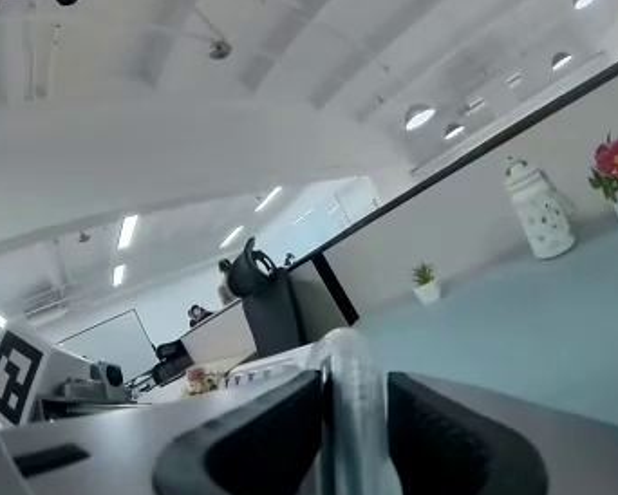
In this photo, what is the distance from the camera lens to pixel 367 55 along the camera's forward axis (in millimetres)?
3638

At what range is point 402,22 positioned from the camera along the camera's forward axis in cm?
314.9

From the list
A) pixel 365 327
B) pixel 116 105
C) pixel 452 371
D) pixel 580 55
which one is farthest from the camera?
pixel 580 55

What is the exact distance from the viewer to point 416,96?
4.946 metres

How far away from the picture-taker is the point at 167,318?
5.719m

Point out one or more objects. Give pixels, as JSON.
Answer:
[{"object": "calculator", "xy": [351, 459]}]

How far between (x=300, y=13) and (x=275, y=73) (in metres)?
0.913

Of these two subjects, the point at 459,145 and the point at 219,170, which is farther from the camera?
the point at 459,145

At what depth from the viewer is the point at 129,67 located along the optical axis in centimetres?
222.3

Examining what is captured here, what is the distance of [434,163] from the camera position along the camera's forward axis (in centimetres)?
614.4

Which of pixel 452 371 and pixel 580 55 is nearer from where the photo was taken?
pixel 452 371

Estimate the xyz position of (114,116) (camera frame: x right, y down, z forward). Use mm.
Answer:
(-1916, -1219, 2255)

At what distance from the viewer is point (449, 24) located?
3305 millimetres

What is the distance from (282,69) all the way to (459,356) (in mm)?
4065

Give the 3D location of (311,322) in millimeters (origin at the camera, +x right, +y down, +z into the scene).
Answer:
(7, 276, 990)

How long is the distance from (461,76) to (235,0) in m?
4.930

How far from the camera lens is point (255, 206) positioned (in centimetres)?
619.5

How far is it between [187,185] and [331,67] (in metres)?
2.938
